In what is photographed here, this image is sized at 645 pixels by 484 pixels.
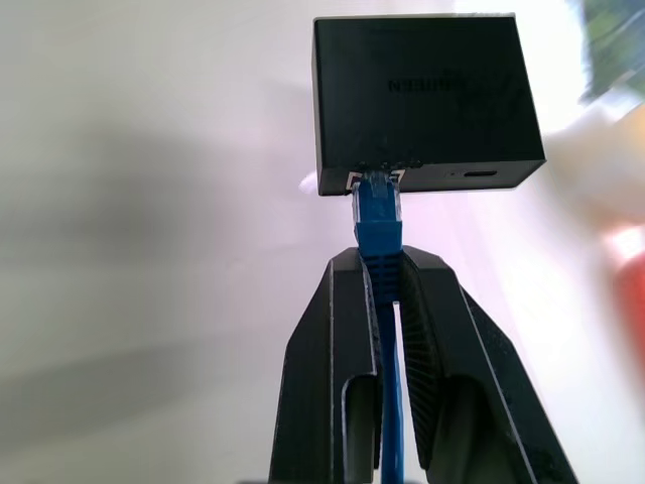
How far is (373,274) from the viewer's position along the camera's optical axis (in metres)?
0.09

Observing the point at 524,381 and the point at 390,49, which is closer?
the point at 524,381

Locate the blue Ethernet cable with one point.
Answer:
[378, 214]

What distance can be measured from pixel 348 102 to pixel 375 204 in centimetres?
2.5

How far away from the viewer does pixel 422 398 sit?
2.68 inches

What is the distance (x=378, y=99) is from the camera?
9.4cm

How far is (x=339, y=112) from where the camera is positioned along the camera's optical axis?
0.303 feet

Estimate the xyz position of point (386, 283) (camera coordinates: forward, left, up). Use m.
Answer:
(0.093, -0.016, -0.010)

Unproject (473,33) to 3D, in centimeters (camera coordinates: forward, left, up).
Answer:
(9.7, -3.8, 5.1)

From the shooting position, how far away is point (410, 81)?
95mm

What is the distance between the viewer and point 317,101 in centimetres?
9.4

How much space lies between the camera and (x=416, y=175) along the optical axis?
9.6 centimetres

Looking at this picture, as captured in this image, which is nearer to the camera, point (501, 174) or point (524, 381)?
point (524, 381)

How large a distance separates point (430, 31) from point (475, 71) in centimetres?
1.5

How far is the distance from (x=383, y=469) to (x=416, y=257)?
4.7cm

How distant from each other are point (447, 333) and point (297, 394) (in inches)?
1.02

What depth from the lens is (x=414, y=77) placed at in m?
0.10
